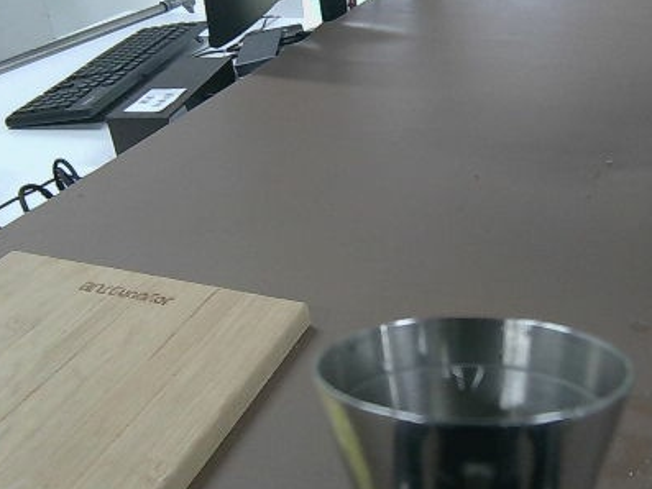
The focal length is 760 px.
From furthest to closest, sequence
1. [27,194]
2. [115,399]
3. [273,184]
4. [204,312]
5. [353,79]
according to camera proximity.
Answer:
[353,79] > [27,194] > [273,184] > [204,312] > [115,399]

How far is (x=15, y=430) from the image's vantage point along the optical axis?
411 millimetres

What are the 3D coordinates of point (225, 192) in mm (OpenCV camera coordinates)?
(-85, -44, 661)

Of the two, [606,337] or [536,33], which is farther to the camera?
[536,33]

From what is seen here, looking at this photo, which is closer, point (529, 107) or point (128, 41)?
point (529, 107)

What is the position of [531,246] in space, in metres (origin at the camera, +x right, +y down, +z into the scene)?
(0.146, 0.002, 0.533)

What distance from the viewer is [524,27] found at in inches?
39.40

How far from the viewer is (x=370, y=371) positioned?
131mm

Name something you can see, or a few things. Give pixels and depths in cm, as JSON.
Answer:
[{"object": "cup", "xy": [472, 457], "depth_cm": 9.5}]

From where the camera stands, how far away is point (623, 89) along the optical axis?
0.77 meters

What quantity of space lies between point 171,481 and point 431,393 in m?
0.27

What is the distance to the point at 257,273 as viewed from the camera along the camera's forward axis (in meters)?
0.55

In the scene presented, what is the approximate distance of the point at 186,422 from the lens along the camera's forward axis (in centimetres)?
40.0

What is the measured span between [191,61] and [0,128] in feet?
0.94

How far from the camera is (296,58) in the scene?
3.200 feet

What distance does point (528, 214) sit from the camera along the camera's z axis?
0.57m

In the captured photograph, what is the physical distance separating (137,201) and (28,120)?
1.815 feet

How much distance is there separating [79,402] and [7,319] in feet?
0.36
